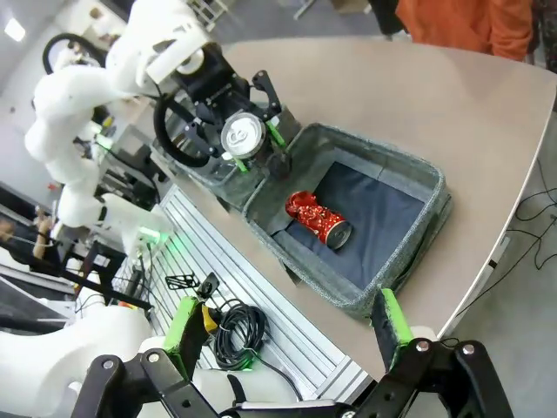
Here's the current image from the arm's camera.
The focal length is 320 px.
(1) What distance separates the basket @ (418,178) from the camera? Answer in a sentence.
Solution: The camera is 17.3 inches from the basket @ (418,178).
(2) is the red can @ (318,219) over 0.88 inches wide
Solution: Yep
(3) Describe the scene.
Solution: A white robot arm with a black gripper holds a can beside fabric-lined bins on a beige table. A crushed-looking red can lies in one bin, and a coil of black cable rests on a metal surface nearby. Black gripper fingers with green parts are visible at the bottom, and someone in orange is at the top right.
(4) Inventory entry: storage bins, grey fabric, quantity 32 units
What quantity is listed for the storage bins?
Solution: 32 units
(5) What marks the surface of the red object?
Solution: Small pale or white specks
